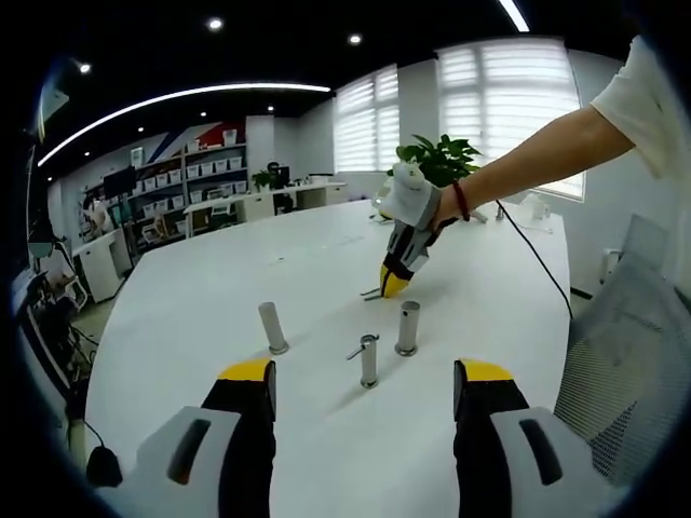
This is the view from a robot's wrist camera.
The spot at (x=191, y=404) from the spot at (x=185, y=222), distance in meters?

5.23 meters

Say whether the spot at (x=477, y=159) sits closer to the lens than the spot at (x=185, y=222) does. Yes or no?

Yes

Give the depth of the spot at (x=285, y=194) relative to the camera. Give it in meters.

3.99 meters

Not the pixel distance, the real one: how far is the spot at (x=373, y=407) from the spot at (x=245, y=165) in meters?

5.48 meters

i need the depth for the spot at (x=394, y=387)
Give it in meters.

0.21 meters

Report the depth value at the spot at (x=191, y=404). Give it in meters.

0.16 meters

